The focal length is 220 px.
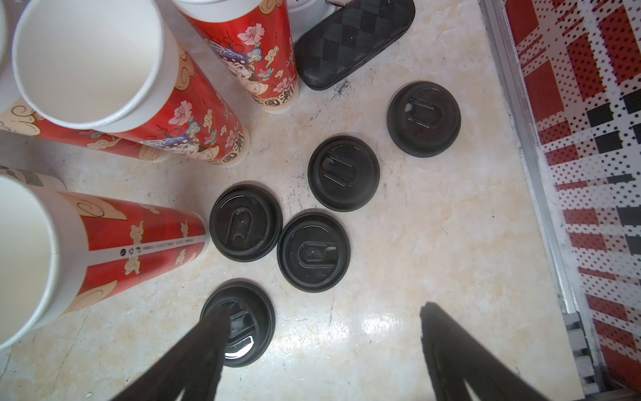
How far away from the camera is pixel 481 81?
0.29 metres

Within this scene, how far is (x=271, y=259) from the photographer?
0.28 metres

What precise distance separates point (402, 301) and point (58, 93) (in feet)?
1.12

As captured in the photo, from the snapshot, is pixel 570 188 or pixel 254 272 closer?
pixel 254 272

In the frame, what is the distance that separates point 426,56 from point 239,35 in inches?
9.85

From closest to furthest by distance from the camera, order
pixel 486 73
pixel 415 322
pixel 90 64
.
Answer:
pixel 90 64
pixel 415 322
pixel 486 73

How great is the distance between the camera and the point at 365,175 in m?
0.27

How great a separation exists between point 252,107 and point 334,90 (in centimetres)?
11.2

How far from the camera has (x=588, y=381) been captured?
274mm

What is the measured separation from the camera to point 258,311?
0.849ft

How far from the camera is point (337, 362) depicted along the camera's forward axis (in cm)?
26.7

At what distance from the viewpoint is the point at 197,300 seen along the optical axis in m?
0.28

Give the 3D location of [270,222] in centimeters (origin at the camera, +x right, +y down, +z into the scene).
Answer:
(-6.1, 2.7, 26.5)

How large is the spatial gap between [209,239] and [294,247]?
0.11 meters

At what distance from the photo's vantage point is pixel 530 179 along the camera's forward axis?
29.6 cm

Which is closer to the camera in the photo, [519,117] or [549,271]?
[549,271]

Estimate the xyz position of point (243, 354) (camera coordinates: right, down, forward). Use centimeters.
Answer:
(-9.1, 16.7, 25.6)

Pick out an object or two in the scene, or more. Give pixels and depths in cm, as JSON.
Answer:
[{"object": "black case", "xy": [354, 42], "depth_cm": 26.6}]
